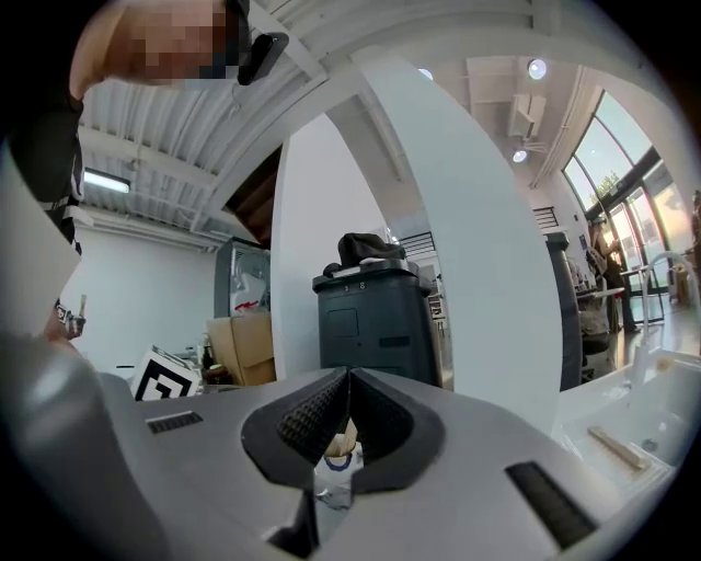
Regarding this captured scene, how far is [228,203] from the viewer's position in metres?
1.761

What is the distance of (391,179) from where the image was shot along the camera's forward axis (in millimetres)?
5351

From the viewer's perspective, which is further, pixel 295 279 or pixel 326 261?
pixel 326 261

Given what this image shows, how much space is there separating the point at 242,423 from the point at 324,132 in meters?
2.543

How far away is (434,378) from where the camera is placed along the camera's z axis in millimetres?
584

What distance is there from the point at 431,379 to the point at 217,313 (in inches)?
74.58

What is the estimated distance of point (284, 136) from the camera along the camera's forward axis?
1.069 meters

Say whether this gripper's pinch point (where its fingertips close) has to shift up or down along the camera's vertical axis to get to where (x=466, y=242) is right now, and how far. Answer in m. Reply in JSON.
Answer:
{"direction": "up", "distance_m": 0.125}

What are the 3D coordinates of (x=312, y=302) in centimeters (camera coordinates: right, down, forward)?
(-24.5, 12.1, 102.7)

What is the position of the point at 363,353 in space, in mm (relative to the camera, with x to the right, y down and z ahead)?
(49, 289, 656)

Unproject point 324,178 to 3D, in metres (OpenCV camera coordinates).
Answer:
(-0.257, -1.023, 1.430)

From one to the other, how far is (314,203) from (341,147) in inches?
61.00

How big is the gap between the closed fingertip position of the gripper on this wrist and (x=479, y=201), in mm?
345

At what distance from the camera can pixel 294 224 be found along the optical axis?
3.274ft

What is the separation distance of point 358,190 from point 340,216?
981 mm

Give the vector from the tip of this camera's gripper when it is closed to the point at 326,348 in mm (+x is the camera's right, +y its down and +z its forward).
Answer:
(-109, 258, 648)

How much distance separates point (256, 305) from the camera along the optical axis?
1.216 meters

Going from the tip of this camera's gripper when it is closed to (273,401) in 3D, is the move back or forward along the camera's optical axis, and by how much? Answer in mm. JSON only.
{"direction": "back", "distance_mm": 48}

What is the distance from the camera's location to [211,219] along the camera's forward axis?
1878 mm

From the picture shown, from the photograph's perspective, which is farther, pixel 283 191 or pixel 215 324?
pixel 283 191

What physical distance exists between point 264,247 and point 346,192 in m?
1.141

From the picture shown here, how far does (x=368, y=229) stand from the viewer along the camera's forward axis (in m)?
2.217

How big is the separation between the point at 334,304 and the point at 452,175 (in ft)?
2.118

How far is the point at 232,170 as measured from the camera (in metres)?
1.256

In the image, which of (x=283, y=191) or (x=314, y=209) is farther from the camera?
(x=314, y=209)

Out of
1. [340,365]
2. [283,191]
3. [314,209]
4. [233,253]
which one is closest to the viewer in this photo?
[340,365]

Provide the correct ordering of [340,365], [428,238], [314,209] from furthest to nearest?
[428,238] → [314,209] → [340,365]
